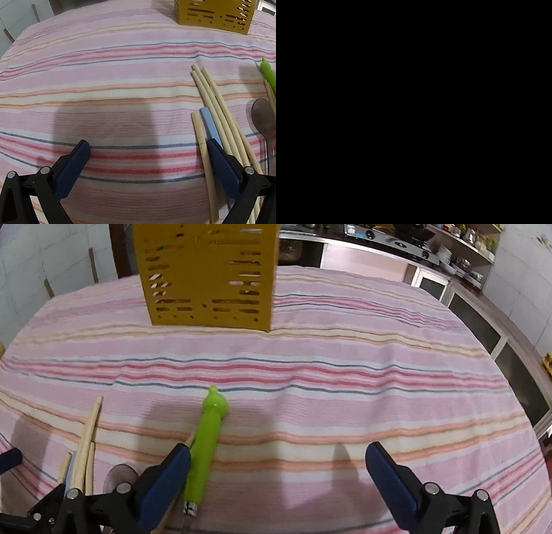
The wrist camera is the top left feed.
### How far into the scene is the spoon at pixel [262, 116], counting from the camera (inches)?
3.9 inches from the camera.

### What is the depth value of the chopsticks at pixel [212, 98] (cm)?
Maybe 12.4 centimeters.

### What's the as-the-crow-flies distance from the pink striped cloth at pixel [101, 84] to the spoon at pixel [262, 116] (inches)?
Just about 6.9 inches.

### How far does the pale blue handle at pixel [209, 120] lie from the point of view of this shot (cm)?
Looks like 11.4 centimeters.

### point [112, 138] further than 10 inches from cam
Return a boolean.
false

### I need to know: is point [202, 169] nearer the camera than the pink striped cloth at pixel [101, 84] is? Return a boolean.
true

